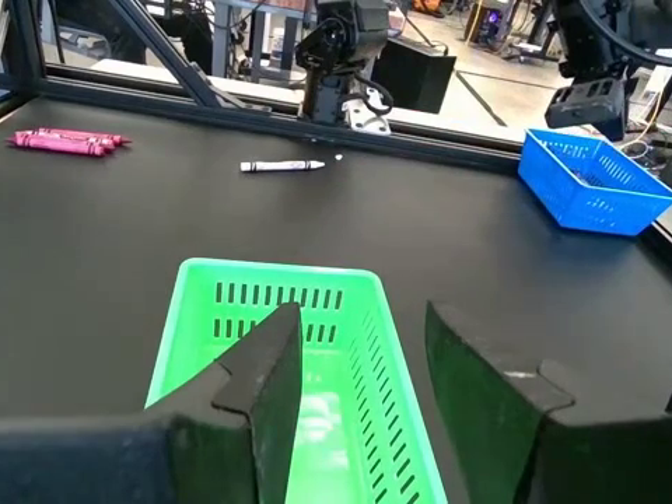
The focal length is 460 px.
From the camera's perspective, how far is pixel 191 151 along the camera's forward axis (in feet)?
1.59

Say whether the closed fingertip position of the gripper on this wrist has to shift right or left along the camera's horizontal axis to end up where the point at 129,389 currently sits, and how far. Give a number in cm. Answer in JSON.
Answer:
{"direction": "left", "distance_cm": 11.8}

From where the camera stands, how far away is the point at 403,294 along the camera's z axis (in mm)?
351

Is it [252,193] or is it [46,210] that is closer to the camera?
[46,210]

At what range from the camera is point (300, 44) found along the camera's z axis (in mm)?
523

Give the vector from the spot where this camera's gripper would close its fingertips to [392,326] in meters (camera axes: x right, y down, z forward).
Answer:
(0.022, 0.020, 0.129)

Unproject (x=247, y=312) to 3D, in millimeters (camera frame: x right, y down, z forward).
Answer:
(-52, 35, 265)

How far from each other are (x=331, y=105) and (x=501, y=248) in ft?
0.86

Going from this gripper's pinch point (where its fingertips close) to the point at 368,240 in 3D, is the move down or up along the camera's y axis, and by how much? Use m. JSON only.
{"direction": "up", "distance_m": 0.029}

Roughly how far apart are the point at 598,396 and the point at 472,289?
0.32m

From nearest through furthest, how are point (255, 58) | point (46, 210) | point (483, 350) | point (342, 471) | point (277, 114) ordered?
point (483, 350), point (342, 471), point (46, 210), point (277, 114), point (255, 58)

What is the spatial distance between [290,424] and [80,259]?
286mm

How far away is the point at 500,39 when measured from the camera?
4.73m

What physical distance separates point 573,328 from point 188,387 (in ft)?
1.17

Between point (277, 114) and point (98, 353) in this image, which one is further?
point (277, 114)

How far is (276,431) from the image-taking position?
0.08m

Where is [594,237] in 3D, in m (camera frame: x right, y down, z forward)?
(0.271, -0.015, 0.487)

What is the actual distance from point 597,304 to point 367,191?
23.3cm

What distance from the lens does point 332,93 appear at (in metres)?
0.54

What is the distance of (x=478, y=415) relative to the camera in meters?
0.08

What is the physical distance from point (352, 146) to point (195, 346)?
37.8cm

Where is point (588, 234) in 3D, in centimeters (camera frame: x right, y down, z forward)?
(26.8, -1.8, 49.1)

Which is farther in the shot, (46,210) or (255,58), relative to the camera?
(255,58)

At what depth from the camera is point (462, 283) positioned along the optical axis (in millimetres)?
378

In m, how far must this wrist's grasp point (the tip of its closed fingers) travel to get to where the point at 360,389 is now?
0.15

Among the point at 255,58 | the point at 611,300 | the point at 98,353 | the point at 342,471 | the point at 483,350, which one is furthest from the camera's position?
the point at 255,58

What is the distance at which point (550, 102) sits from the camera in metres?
0.41
